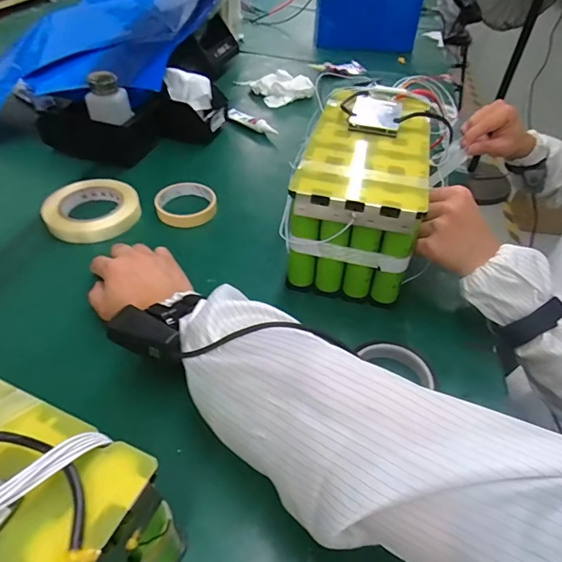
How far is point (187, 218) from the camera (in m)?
0.608
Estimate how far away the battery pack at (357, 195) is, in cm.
54.8
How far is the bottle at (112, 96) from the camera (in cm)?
64.7
